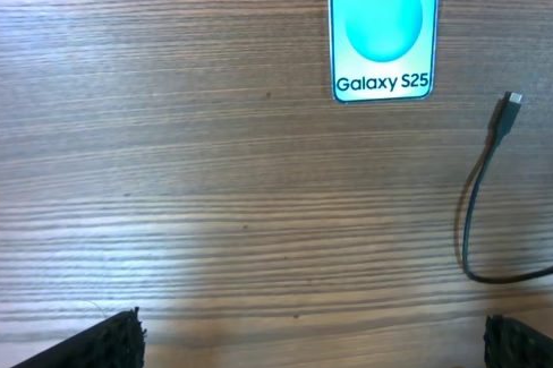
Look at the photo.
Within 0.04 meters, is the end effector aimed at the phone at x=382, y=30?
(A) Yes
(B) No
B
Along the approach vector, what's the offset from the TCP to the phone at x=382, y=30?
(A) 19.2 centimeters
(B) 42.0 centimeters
A
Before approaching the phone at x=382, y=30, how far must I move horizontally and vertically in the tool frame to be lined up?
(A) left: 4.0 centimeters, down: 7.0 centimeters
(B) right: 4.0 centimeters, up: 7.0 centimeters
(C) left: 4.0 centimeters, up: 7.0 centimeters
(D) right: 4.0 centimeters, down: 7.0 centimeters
B
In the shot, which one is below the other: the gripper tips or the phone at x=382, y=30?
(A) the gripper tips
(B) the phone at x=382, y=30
A
